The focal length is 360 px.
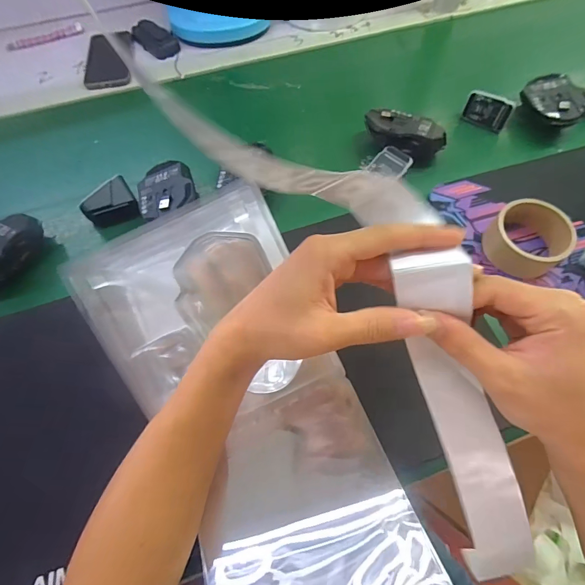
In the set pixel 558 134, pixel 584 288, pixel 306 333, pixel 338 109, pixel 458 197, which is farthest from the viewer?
pixel 338 109

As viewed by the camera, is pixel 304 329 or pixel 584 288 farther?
pixel 584 288

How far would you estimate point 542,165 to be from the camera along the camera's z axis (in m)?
0.51

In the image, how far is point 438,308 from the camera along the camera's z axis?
0.710 ft

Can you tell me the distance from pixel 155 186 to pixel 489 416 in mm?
451

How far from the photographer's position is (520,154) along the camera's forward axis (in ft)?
2.00

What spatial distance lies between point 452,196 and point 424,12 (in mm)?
479

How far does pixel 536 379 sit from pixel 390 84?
0.79 meters

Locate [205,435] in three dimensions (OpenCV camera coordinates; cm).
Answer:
(-5.7, 9.3, 23.6)

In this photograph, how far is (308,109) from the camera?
0.77 m

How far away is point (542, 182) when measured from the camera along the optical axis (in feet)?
1.67

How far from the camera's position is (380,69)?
2.544ft

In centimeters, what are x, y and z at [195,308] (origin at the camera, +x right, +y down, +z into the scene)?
(-8.0, 1.3, 29.9)

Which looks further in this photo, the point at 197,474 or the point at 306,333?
the point at 197,474

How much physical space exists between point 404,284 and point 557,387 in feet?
0.33

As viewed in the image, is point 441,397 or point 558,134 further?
point 558,134

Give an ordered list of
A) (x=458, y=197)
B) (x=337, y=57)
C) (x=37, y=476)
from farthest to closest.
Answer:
(x=337, y=57)
(x=37, y=476)
(x=458, y=197)

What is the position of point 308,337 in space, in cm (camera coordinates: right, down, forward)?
(0.9, 2.6, 20.9)

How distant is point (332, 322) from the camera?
0.682 ft

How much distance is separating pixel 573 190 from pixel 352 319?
1.541 feet

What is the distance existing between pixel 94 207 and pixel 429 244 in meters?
0.42

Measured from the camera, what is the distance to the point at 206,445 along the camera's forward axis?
0.785 feet

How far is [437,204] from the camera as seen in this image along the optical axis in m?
0.49
